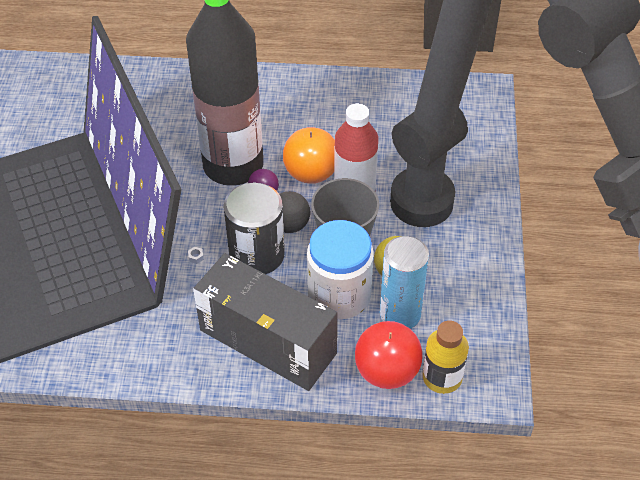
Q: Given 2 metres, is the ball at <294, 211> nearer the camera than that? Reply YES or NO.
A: YES
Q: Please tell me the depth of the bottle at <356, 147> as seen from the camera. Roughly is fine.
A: approximately 1.4 metres
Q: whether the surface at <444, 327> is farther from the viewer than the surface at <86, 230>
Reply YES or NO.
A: NO
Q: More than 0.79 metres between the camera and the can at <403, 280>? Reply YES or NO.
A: YES
